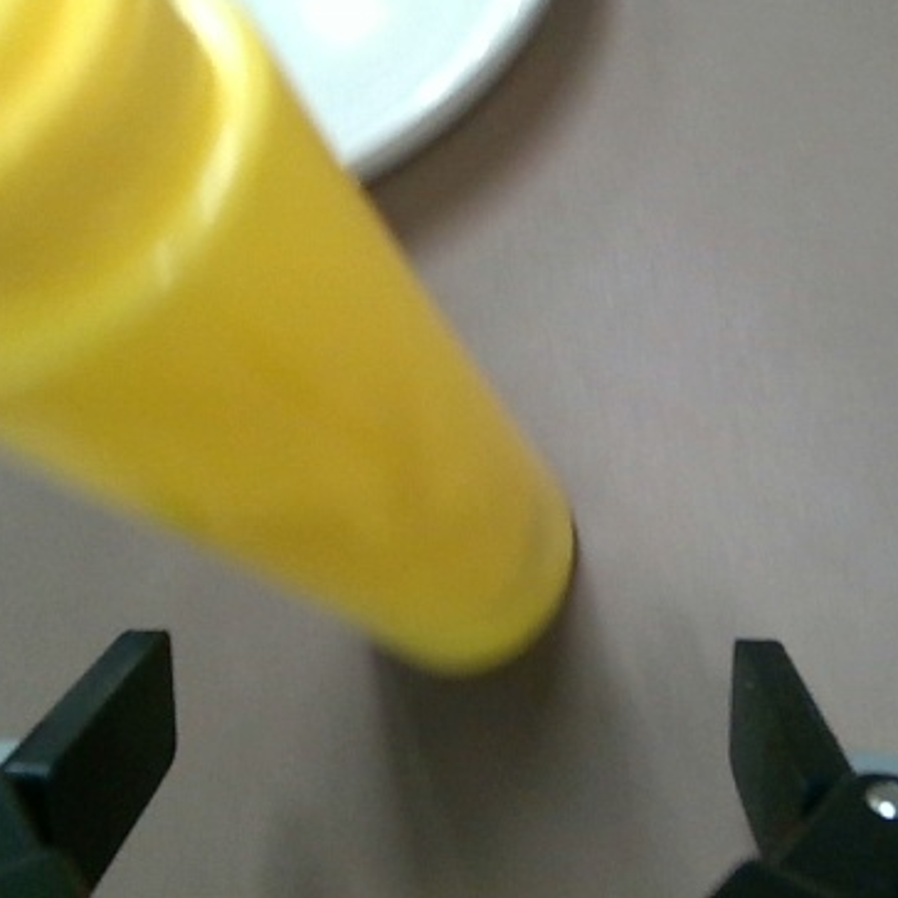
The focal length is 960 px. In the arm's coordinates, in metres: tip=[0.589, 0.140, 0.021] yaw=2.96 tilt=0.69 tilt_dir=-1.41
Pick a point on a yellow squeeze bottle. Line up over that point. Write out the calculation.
Yellow squeeze bottle: pixel (70, 228)
Where the gripper would land: (461, 660)
Offset right in the image ~ 0.008 m, ignoring height (the point only appears left of the landing spot because of the viewpoint)
Offset up in the image ~ 0.011 m
Image right, in the arm's axes = (cos(yaw), sin(yaw)) = (cos(2.96), sin(2.96)) = (-0.984, 0.181)
Image up, in the arm's axes = (-sin(yaw), cos(yaw)) = (-0.181, -0.984)
Move = offset right * image right + offset up * image up = 0.008 * (-0.984, 0.181) + 0.011 * (-0.181, -0.984) = (-0.010, -0.009) m
New position = tip + move = (0.589, 0.140) + (-0.010, -0.009) = (0.579, 0.131) m
Distance to move = sqrt((-0.010)**2 + (-0.009)**2) = 0.013 m
Lined up before moving (within 0.02 m)? 0.013 < 0.02, so yes
